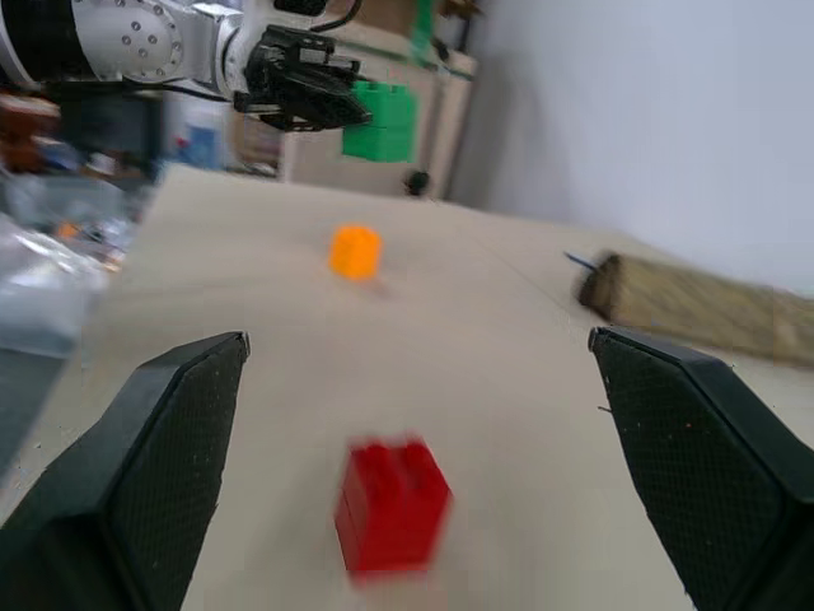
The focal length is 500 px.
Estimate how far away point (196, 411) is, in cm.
7.7
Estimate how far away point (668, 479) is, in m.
0.076
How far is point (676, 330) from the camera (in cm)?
46.2
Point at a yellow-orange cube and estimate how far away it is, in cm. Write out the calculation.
Position in the image: (354, 250)
Edges: (350, 279), (359, 225)
Apparent size = sqrt((359 - 350)^2 + (279 - 225)^2) = 55 px
Real size: about 4.8 cm
Depth = focal length * real size / apparent size = 500 * 4.8 / 55 = 43.6 cm
